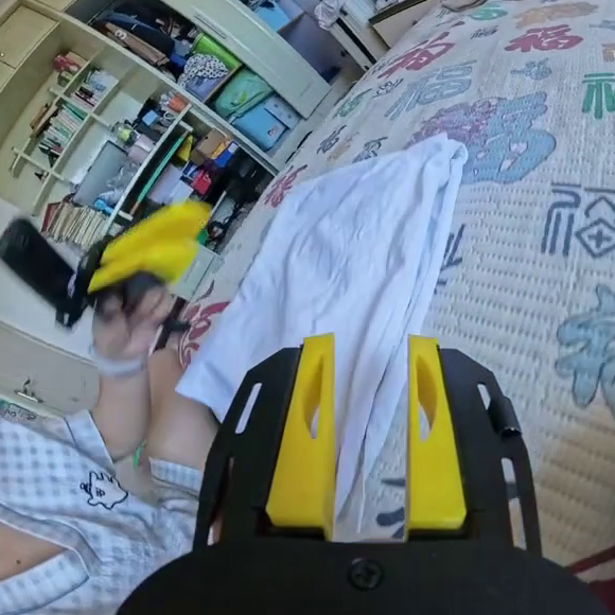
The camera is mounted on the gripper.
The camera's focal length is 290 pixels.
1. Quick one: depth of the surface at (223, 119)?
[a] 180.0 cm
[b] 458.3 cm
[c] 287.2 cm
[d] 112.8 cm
[a] 180.0 cm
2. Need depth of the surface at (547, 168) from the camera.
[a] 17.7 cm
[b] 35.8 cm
[a] 17.7 cm
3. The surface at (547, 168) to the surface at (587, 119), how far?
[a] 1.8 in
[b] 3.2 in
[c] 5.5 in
[b] 3.2 in
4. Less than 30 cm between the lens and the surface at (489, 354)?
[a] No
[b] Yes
[b] Yes
